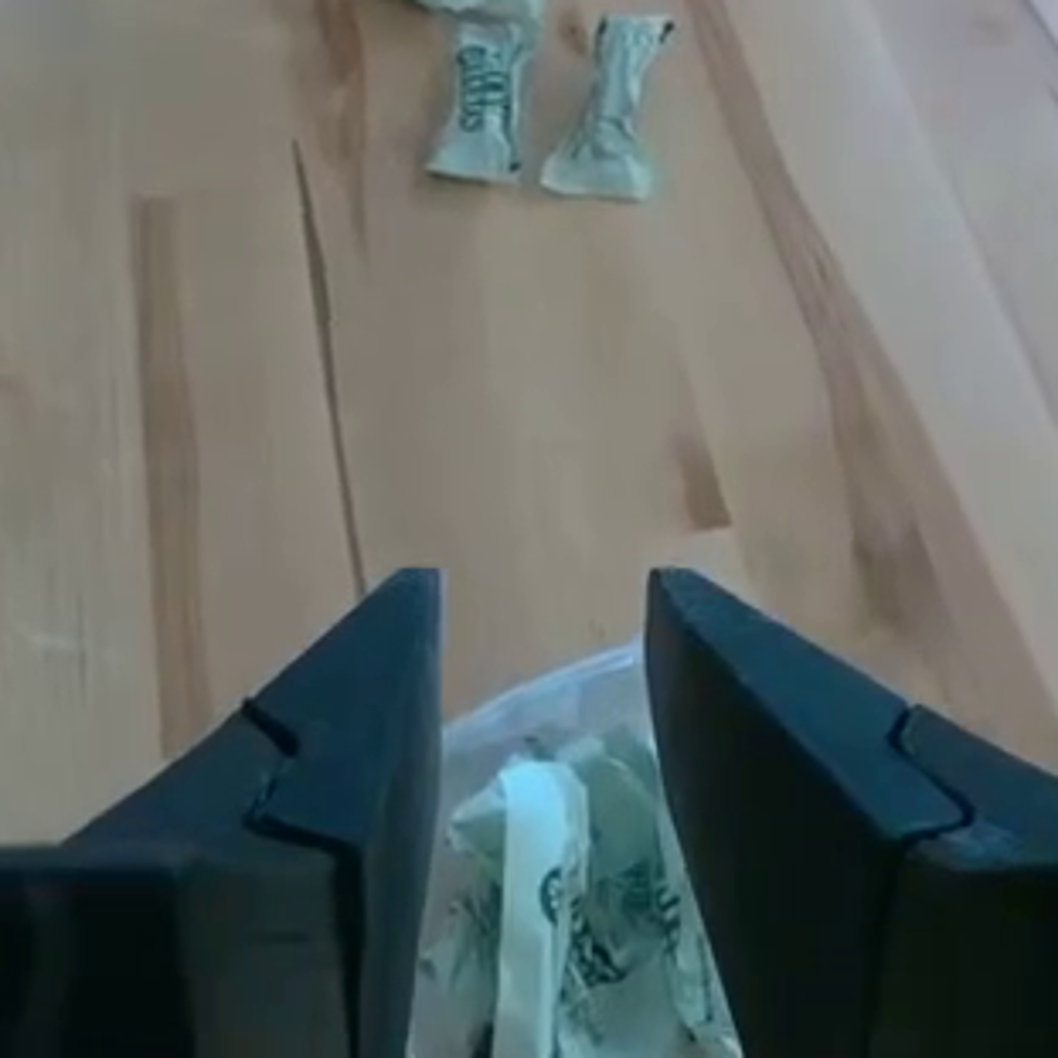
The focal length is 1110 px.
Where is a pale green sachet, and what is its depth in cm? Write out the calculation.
Pixel: (600, 168)
Opposite edges: (597, 195), (616, 19)
Size in pixels = sqrt((616 - 597)^2 + (195 - 19)^2) = 177 px
True size ≈ 4.9 cm
Depth = focal length * true size / size in pixels = 1110 * 4.9 / 177 = 30.7 cm
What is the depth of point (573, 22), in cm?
32.1
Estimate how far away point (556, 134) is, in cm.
30.3
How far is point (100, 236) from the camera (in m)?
0.280
